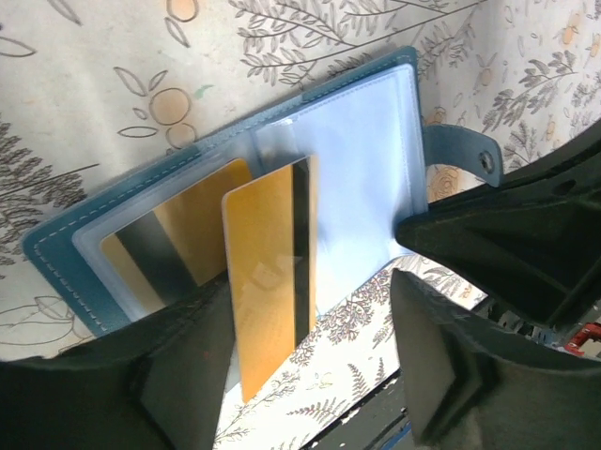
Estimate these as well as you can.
The left/right gap between the gripper fingers and the gold card at x=164, y=250 measures 5 centimeters to the left.
Measured from the camera, the gold card at x=164, y=250 is 13 centimeters away.
Depth-wise, along the approach, the orange-gold credit card at x=269, y=206 lies in front of the fingers by 1 centimeter.
From the hand's current position, the orange-gold credit card at x=269, y=206 is to the left.
